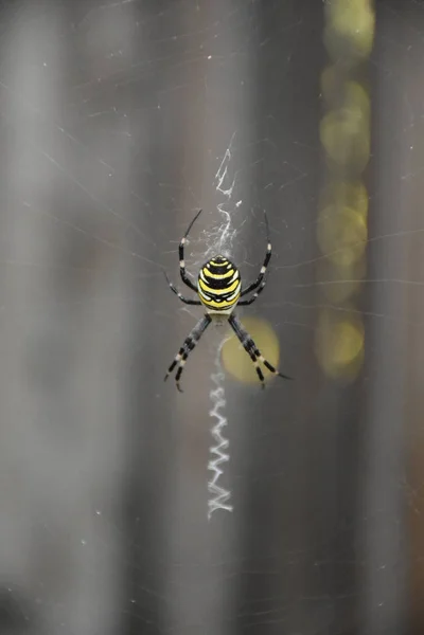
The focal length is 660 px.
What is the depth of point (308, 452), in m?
0.139
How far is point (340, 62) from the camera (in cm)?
13.3
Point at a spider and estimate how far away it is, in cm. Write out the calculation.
Pixel: (219, 303)
Opposite edges: (181, 392), (200, 210)
Apparent span = sqrt((200 - 181)^2 + (392 - 210)^2) = 183 px
Real span: about 3.5 cm
Depth = focal length * real span / apparent span = 660 * 3.5 / 183 = 12.6 cm
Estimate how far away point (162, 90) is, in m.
0.132
